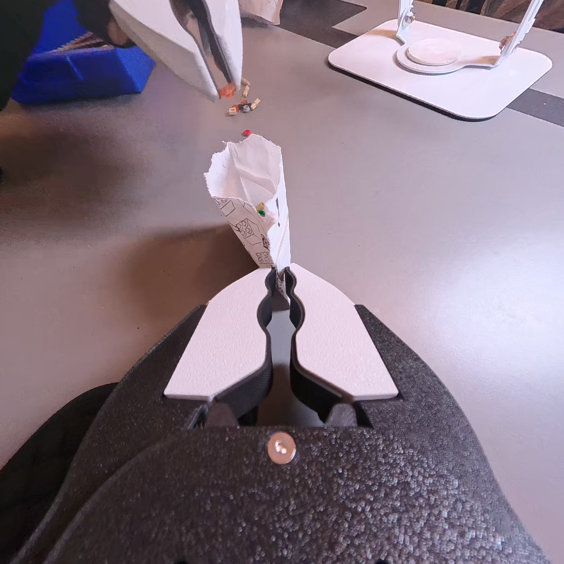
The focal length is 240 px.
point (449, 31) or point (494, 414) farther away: Point (449, 31)
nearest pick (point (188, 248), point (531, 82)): Point (188, 248)
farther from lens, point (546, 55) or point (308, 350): Point (546, 55)
